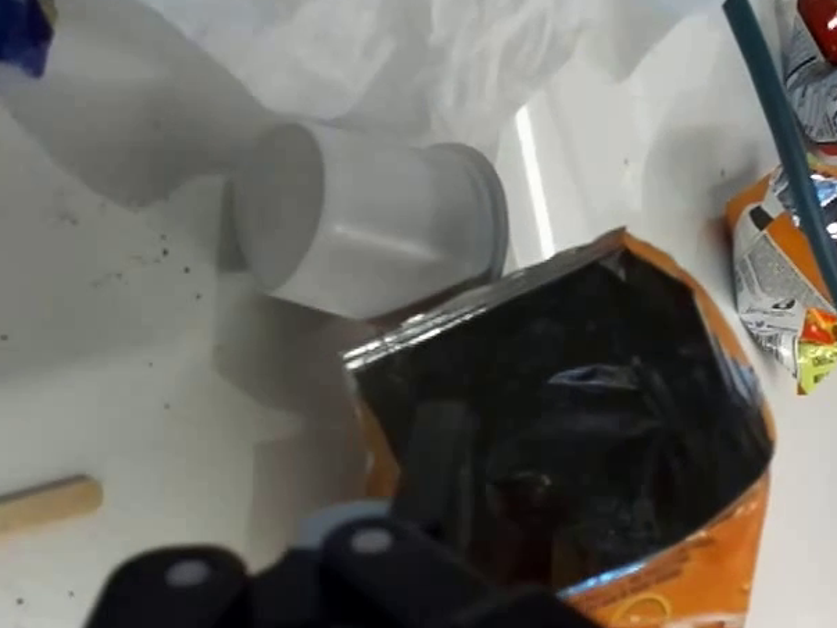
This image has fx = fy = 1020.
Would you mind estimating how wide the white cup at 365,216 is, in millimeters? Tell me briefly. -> Width-wise, the white cup at 365,216 comes in at 38 mm.
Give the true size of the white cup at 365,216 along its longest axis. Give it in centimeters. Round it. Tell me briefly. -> At its longest, the white cup at 365,216 measures roughly 6 cm.
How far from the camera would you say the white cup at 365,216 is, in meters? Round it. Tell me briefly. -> The z-distance from the camera to the white cup at 365,216 is 0.20 m.
